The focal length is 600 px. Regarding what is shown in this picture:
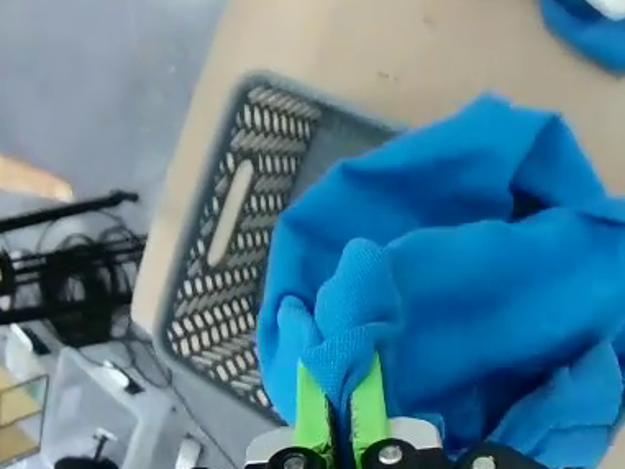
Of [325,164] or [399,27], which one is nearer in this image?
[399,27]

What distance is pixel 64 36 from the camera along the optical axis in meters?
1.841

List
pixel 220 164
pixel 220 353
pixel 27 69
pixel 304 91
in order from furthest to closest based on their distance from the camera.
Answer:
pixel 27 69, pixel 220 353, pixel 220 164, pixel 304 91

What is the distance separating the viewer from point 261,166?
17.44 inches

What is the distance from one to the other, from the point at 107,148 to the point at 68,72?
1.089 ft

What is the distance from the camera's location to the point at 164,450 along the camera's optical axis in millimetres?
1800

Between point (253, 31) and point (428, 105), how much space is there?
17.7cm

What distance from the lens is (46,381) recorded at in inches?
73.30

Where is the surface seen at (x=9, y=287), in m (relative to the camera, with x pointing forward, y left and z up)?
(1.073, 0.604, -0.109)

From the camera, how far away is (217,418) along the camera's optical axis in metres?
1.684

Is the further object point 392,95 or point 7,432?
point 7,432

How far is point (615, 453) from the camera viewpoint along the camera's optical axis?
408 millimetres

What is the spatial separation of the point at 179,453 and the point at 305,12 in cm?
157.1

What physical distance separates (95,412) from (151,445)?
27.2cm

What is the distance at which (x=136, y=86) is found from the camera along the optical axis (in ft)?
5.604

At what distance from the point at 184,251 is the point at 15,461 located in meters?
1.837

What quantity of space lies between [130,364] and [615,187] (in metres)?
1.694

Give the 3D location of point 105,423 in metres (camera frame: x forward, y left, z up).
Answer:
(1.888, 0.714, -0.649)

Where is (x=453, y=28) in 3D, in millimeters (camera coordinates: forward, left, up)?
(433, -108, 160)

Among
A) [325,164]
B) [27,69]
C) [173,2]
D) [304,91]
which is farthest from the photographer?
[27,69]

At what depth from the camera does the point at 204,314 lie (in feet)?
1.522

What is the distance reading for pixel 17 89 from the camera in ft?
6.455

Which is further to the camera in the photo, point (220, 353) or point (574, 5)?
point (220, 353)
